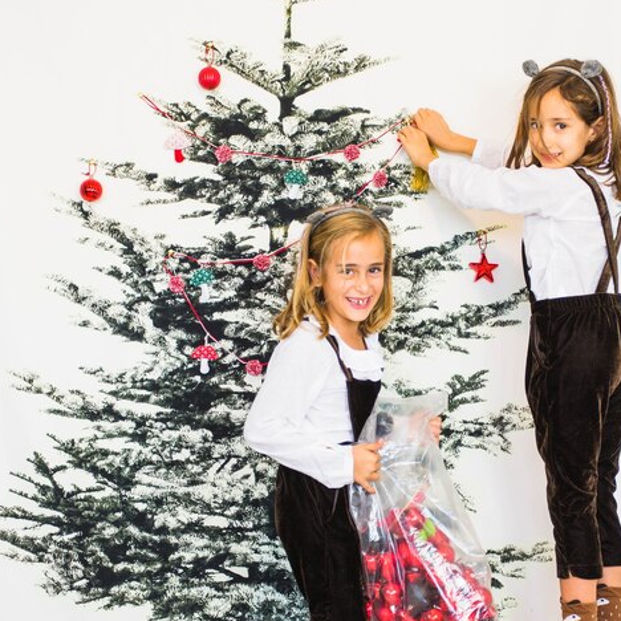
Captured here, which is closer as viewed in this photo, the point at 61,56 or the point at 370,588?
the point at 370,588

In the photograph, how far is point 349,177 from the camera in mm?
2440

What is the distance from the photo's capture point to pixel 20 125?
2.44m

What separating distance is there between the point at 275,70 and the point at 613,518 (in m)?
1.29

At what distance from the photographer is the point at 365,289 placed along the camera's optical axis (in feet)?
7.09

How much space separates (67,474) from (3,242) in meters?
0.57

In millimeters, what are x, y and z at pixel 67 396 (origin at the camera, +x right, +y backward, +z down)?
(-580, -2424, 204)

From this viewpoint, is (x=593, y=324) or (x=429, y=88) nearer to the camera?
(x=593, y=324)

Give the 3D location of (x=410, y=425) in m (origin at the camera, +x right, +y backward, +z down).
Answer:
(0.22, -2.18, 0.25)

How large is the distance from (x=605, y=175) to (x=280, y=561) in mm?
1158

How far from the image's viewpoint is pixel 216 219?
2429 millimetres

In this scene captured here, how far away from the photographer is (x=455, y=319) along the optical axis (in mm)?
2455

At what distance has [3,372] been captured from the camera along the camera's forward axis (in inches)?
95.7

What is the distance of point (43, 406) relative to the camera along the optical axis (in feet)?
7.96

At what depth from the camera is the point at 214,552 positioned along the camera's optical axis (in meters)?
2.41

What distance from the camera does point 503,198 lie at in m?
2.17

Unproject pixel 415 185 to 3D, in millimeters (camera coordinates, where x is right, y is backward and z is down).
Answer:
(252, -2433, -299)

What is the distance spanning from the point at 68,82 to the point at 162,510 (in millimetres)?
1042

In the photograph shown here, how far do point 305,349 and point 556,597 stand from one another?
0.93 metres

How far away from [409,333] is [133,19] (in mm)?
996

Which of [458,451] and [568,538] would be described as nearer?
[568,538]
